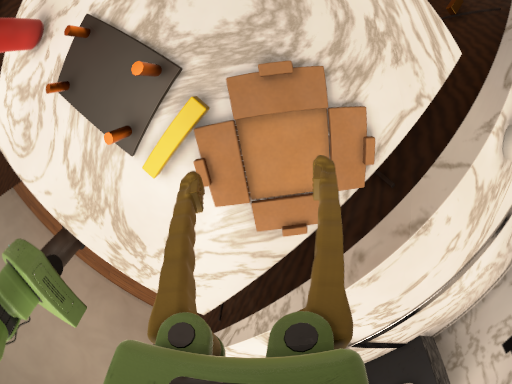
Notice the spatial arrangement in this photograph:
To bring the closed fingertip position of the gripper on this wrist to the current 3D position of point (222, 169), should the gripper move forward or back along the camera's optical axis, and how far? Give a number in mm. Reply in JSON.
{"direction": "forward", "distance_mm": 68}

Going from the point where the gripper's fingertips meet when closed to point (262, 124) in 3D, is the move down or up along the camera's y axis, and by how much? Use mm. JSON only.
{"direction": "up", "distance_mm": 64}

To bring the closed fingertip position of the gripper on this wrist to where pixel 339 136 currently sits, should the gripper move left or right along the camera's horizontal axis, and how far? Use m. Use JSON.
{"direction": "right", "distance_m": 0.099}

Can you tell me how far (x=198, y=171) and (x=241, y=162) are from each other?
0.053 m

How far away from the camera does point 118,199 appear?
11.11 inches

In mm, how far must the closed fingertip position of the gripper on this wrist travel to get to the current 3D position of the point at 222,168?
81

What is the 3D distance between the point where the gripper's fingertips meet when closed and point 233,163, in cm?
7.3

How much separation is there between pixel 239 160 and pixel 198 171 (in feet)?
0.169

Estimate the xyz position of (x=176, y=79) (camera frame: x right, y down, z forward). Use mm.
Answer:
(-96, -136, 199)

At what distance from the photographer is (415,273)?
22.5 centimetres

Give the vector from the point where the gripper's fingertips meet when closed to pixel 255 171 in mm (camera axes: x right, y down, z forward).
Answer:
(-1, -11, 77)

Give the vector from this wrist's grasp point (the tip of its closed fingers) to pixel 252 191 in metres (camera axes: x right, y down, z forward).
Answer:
(-0.005, 0.014, 0.091)

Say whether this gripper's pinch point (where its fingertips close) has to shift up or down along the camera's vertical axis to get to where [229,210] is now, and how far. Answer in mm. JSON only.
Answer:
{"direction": "down", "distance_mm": 41}

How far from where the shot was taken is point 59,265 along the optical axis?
0.432 metres

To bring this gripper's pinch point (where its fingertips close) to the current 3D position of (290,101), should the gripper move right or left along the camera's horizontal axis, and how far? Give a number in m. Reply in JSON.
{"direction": "right", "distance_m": 0.037}

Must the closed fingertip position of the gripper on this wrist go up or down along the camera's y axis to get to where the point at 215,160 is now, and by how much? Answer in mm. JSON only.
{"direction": "up", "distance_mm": 24}

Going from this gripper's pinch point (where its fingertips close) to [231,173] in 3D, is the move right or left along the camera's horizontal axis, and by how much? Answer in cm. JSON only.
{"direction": "left", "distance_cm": 3.1}

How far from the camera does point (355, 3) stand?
5.56 inches

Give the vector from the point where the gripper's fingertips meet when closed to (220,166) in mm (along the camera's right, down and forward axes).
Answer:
(-44, -16, 67)

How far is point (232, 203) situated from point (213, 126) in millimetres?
104
